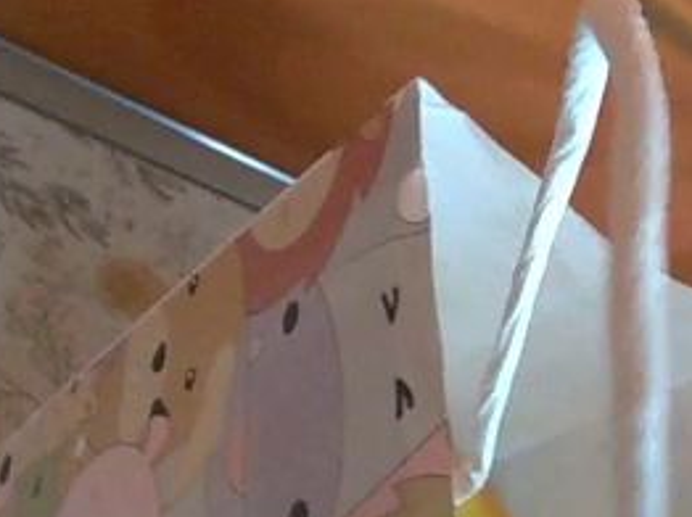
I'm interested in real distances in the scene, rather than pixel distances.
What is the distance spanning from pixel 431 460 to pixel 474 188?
0.052 m

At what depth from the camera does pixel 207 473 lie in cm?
18.8

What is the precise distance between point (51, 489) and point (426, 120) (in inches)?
5.48

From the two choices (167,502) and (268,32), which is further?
(268,32)

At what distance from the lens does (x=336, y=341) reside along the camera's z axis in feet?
0.547

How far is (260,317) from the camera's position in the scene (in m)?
0.191

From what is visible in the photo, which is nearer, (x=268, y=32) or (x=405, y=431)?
(x=405, y=431)

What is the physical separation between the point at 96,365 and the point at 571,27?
0.982 ft

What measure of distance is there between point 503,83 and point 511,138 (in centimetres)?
4.0

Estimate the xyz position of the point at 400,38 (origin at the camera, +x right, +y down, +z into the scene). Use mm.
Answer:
(26, -101, 482)

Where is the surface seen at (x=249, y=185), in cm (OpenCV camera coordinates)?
(-4.5, -3.5, 52.1)

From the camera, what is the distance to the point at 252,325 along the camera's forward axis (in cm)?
19.3

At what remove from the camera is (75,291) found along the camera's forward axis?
43.0 centimetres

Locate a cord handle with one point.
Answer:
(624, 357)

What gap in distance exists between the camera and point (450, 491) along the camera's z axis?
0.433 ft

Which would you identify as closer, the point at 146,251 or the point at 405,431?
the point at 405,431

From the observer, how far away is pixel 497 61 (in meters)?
0.491

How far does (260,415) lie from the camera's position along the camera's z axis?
0.590 feet
